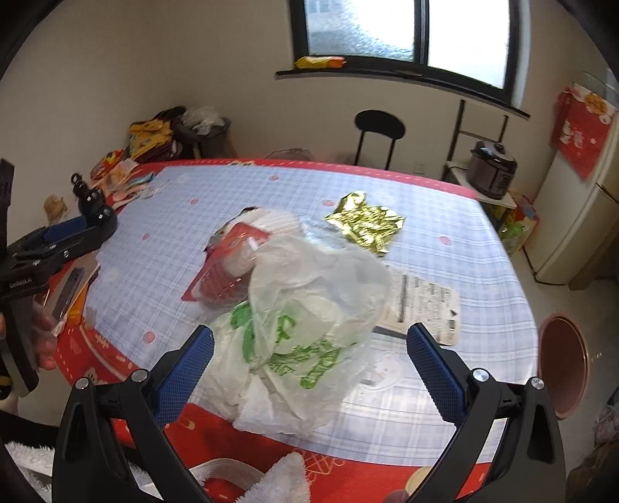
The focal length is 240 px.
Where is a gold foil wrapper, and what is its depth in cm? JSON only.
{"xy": [368, 226], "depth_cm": 44.8}
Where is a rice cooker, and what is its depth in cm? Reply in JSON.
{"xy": [491, 173], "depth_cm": 87.7}
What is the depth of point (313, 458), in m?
0.222
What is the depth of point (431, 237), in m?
0.440
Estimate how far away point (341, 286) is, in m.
0.251
